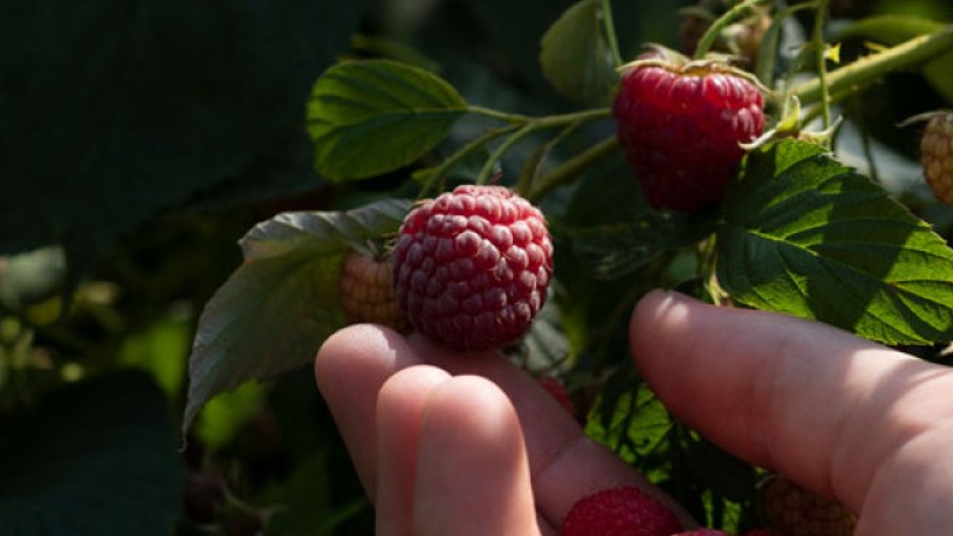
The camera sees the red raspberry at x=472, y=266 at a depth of 379 millimetres.
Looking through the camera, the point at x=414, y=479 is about 373 millimetres away.
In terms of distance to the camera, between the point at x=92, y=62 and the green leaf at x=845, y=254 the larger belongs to the point at x=92, y=62.
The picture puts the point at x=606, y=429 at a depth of 418 millimetres.
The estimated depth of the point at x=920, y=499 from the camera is 375 millimetres.
